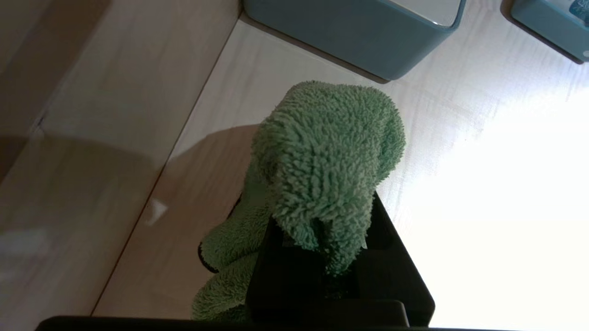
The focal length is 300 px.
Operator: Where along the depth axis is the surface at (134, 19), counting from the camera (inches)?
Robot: roughly 5.2 in
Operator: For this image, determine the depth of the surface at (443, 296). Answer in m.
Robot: roughly 0.273 m
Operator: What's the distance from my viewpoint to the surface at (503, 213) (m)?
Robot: roughly 0.301 m
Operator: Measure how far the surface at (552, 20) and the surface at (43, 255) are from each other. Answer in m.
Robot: roughly 0.488 m
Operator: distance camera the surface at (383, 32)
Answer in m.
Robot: roughly 0.233 m
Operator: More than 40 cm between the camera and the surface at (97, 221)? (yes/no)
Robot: no
